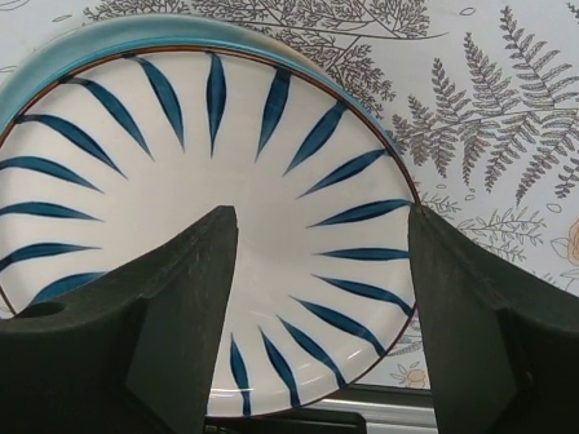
need to line the fingers up with the pale blue plate at [106, 43], which way, left or right?
1. right
2. left
Answer:
2.
Estimate how much forward motion is left before the fingertips draw level with the pale blue plate at [106, 43].
1. 8 cm
2. 6 cm
3. 17 cm
4. 12 cm
Answer:
1.
